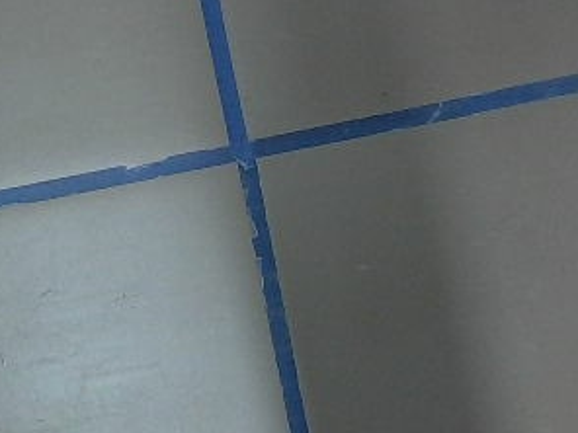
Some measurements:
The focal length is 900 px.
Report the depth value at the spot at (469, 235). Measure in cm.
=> 49.9 centimetres
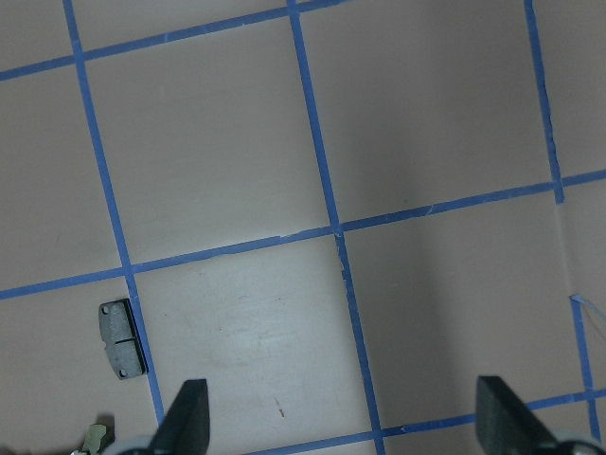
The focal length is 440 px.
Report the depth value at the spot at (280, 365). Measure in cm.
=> 49.7 centimetres
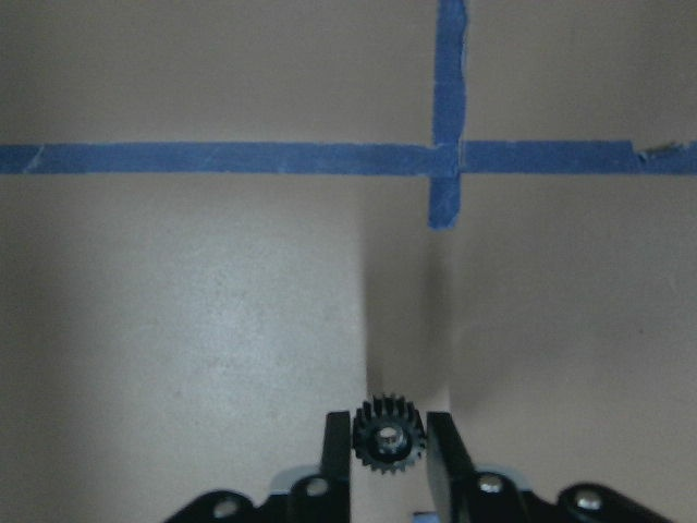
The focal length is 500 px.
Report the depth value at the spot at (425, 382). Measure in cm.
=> 17.1 centimetres
